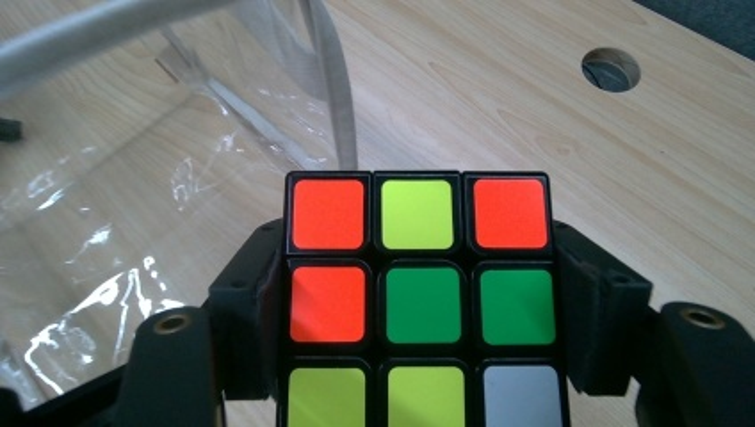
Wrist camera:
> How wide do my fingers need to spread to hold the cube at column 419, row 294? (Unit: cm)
Around 1.5 cm across.
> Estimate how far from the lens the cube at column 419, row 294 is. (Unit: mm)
About 78 mm from the camera.
